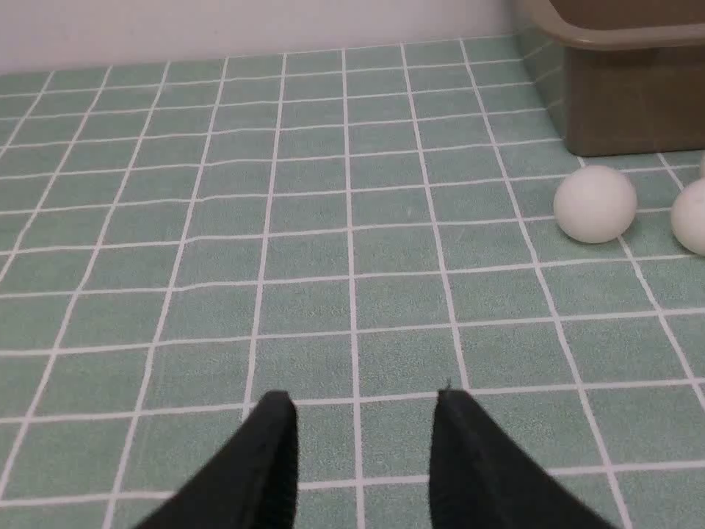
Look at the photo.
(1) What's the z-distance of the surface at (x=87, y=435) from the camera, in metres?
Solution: ~0.274 m
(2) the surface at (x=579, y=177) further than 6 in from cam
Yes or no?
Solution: yes
